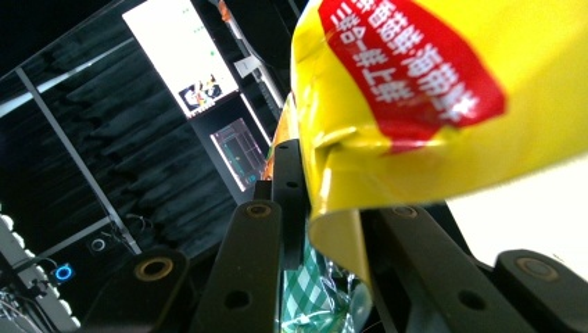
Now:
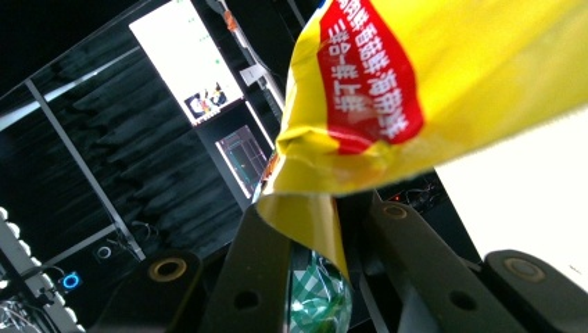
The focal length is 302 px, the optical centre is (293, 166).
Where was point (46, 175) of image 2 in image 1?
[39, 167]
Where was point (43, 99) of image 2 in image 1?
[36, 90]
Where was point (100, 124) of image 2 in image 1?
[94, 116]
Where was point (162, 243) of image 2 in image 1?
[157, 236]
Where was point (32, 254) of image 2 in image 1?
[26, 246]
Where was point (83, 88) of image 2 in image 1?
[77, 79]
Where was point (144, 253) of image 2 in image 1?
[139, 246]
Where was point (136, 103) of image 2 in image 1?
[131, 95]
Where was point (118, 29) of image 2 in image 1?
[112, 20]
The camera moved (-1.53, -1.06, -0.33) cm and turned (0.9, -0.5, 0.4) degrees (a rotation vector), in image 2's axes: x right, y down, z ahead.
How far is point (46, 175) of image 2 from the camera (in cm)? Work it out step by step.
Match in image 1: (39, 167)
Lens distortion: small
Corrected for the turn = (39, 167) rotated by (-0.9, 0.5, -0.4) degrees = (43, 173)
Parallax in x = 43 - 46 = -3 px, too small to triangulate
Depth by eye: about 233.3 cm
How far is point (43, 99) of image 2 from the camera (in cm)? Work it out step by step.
Match in image 1: (36, 90)
Lens distortion: small
Corrected for the turn = (36, 90) rotated by (-0.9, 0.5, -0.4) degrees = (41, 97)
Parallax in x = 41 - 43 = -2 px, too small to triangulate
Depth by eye: about 232.4 cm
